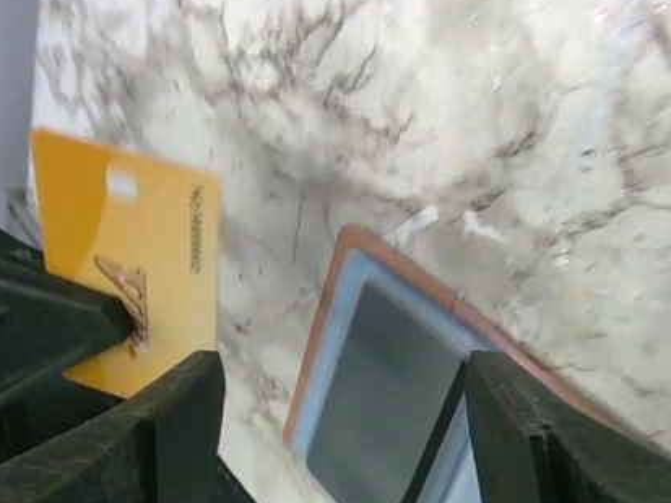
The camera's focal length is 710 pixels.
Q1. At what distance from the camera does the point at column 122, row 489 appear (centimetres)? No need to be exact.
A1. 9cm.

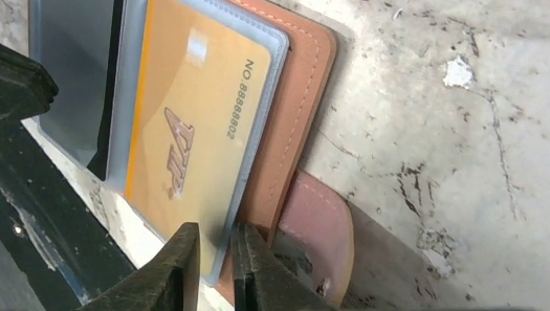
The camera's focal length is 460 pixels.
Q2. At what distance from the camera does the point at column 514, row 296 appear (centimetres)? No need to be exact.
A2. 10cm.

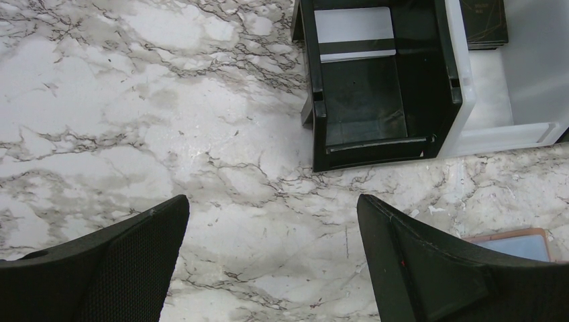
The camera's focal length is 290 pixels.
Q3. At what distance from the camera does the point at column 441, row 111 appear (centimetres)? No need to be exact.
A3. 24cm.

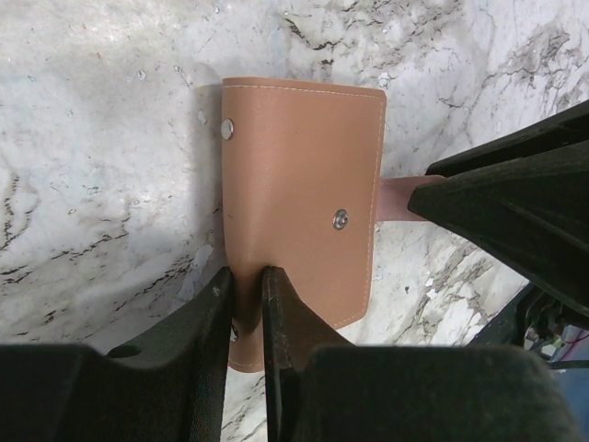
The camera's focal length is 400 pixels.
Q4. At what distance from the camera does the point at column 57, row 21 appear (centimetres)? No need to be exact.
A4. 10cm.

